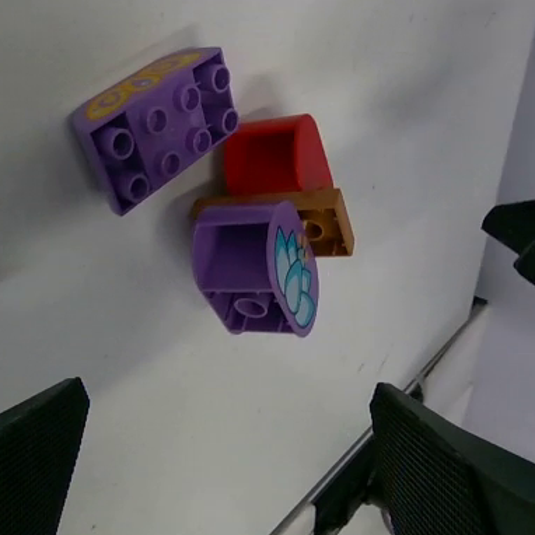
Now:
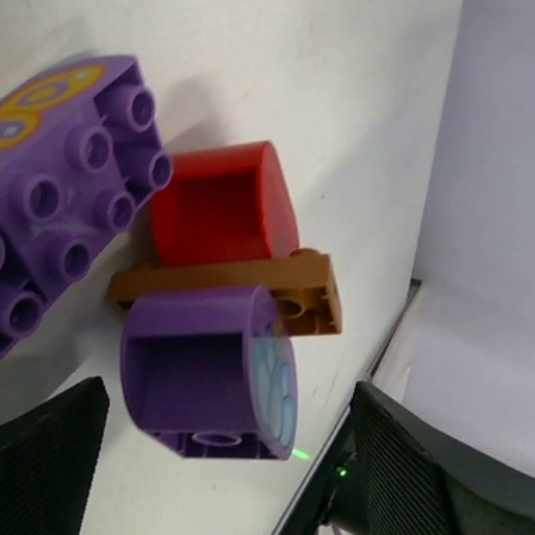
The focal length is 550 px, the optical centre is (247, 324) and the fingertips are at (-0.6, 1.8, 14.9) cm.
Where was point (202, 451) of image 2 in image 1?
[242, 322]
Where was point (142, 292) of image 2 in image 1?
[211, 205]
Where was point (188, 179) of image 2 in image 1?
[251, 137]
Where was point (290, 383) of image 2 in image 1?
[310, 286]
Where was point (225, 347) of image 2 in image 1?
[258, 237]
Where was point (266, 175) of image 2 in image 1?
[302, 135]
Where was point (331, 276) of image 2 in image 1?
[341, 203]
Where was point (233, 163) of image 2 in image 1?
[280, 125]
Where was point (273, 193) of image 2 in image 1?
[307, 148]
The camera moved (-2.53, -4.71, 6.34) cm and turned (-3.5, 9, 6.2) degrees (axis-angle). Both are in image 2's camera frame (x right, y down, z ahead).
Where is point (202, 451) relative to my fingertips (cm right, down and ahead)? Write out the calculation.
Same point in image 1: (242, 322)
Lens distortion: small
Corrected for the turn = (242, 322) rotated by (3.5, -9, -6.2) degrees = (153, 293)
Disparity in y = 293 - 451 = -158 px
Pixels from centre = 293 - 324 = -31 px
Depth = (focal length * move down - pixels from centre * move ahead) / disparity = (550 * (-4.71) - (-31) * 6.34) / (-158) = (-2590.5 - (-196.54)) / (-158) = -2393.96 / (-158) = 15.2 cm
Right of the camera = (x - centre x) * depth / focal length = (202 - 247) * 15.2 / 550 = -1.2 cm
Down from the camera = (y - centre y) * depth / focal length = (451 - 324) * 15.2 / 550 = 3.5 cm
From the fingertips = (right, down, depth) - fingertips = (-1.2, 3.5, 15.2) - (-0.6, 1.8, 14.9) = (-0.6, 1.7, 0.3) cm
Between the fingers? maybe
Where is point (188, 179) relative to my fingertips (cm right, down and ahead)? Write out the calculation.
Same point in image 1: (251, 137)
Lens distortion: small
Corrected for the turn = (251, 137) rotated by (3.5, -9, -6.2) degrees = (140, 101)
Disparity in y = 101 - 179 = -78 px
Pixels from centre = 101 - 324 = -223 px
Depth = (focal length * move down - pixels from centre * move ahead) / disparity = (550 * (-4.71) - (-223) * 6.34) / (-78) = (-2590.5 - (-1413.82)) / (-78) = -1176.68 / (-78) = 15.1 cm
Right of the camera = (x - centre x) * depth / focal length = (188 - 247) * 15.1 / 550 = -1.6 cm
Down from the camera = (y - centre y) * depth / focal length = (179 - 324) * 15.1 / 550 = -4.0 cm
From the fingertips = (right, down, depth) - fingertips = (-1.6, -4.0, 15.1) - (-0.6, 1.8, 14.9) = (-1.0, -5.8, 0.2) cm
Between the fingers? no
